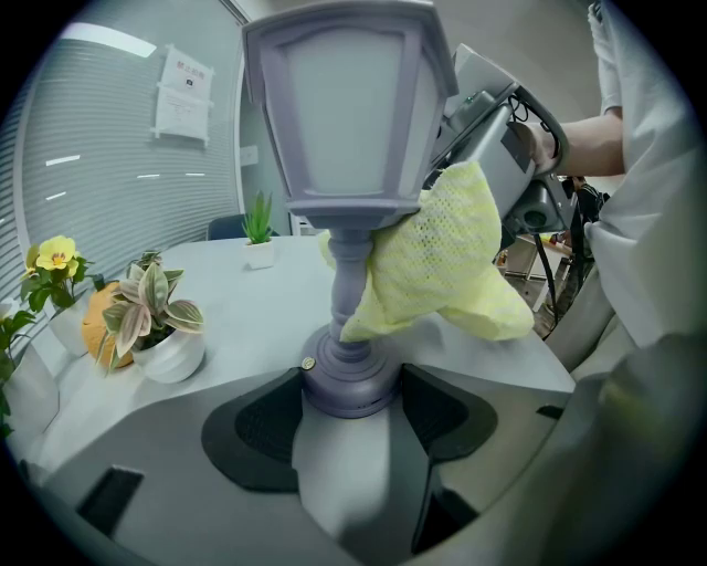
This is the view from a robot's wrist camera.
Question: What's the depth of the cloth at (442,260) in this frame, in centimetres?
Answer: 5.6

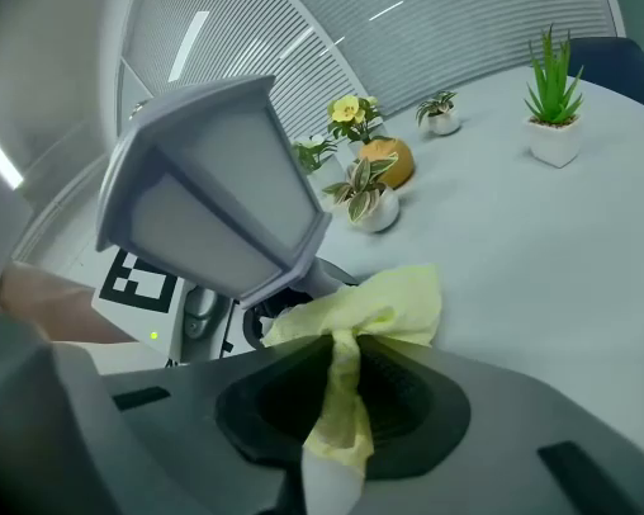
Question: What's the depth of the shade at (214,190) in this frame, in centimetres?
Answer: 4.0

